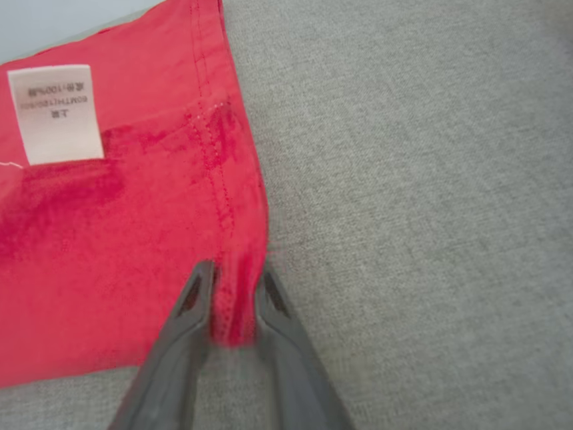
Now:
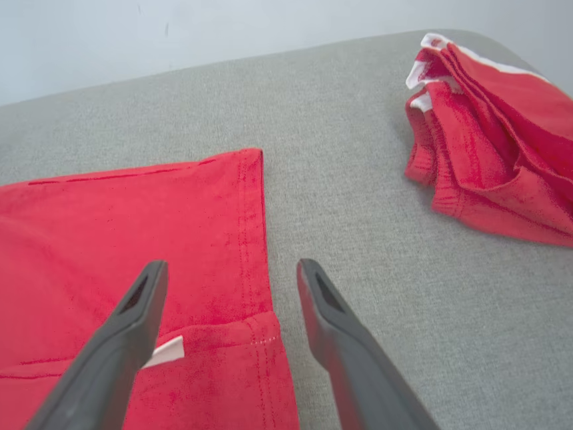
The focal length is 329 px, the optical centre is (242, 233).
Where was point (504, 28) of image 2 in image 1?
out of view
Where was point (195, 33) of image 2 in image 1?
out of view
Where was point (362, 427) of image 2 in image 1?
on the gripper
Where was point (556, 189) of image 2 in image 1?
out of view
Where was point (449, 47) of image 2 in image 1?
out of view
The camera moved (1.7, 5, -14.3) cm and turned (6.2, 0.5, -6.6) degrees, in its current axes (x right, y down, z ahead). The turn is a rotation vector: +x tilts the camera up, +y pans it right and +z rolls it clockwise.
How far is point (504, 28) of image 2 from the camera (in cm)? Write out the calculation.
Match in image 1: out of view, so can't triangulate
Depth ≈ 52.5 cm
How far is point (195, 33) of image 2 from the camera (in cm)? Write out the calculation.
Match in image 1: out of view, so can't triangulate
Depth ≈ 51.7 cm
